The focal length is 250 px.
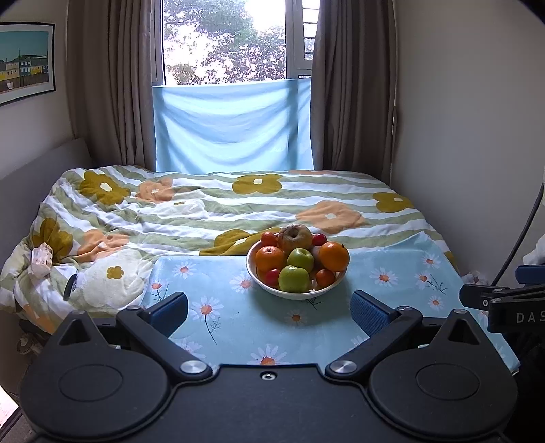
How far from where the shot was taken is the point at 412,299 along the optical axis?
16.89 inches

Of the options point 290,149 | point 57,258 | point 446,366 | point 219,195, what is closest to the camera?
point 446,366

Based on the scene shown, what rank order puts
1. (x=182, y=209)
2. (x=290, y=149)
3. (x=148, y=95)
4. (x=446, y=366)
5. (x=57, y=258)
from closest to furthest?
1. (x=446, y=366)
2. (x=57, y=258)
3. (x=182, y=209)
4. (x=148, y=95)
5. (x=290, y=149)

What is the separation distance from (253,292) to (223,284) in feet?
0.206

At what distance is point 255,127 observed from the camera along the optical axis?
1.613m

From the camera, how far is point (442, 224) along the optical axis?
1.043 meters

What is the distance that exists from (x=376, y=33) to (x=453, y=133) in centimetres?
83.9

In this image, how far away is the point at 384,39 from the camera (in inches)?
43.22

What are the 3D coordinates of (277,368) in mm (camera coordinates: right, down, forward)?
(3, 36, 63)

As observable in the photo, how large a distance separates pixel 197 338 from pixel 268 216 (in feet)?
2.429

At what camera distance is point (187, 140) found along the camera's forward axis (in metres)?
1.628

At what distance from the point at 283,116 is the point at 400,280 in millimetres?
1438

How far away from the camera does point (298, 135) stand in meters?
1.663

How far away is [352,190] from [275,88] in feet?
2.821

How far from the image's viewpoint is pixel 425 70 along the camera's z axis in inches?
36.68

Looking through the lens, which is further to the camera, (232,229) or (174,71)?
(174,71)

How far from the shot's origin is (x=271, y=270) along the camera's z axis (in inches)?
19.03

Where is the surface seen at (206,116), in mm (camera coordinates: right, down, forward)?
(-419, -813, 1549)

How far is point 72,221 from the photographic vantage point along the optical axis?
0.913 metres

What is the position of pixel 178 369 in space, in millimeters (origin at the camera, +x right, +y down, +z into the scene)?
(-25, 36, 59)

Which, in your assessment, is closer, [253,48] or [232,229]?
[232,229]

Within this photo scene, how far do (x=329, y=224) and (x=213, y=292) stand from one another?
645 millimetres
